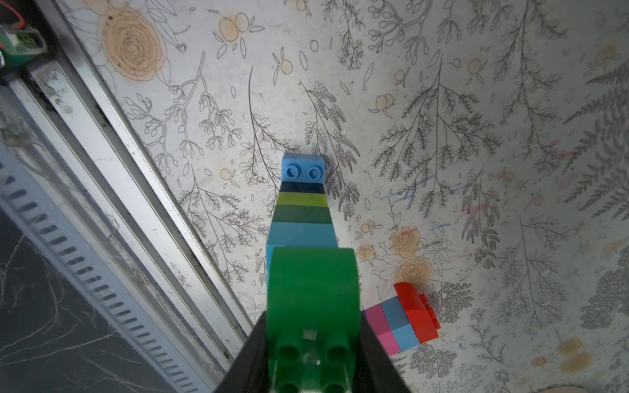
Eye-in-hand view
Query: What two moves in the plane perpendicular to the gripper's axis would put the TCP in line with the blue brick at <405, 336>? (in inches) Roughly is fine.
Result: It's 4 in right and 5 in down.
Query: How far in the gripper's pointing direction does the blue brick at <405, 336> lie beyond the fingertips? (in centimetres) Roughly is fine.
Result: About 7 cm, forward only.
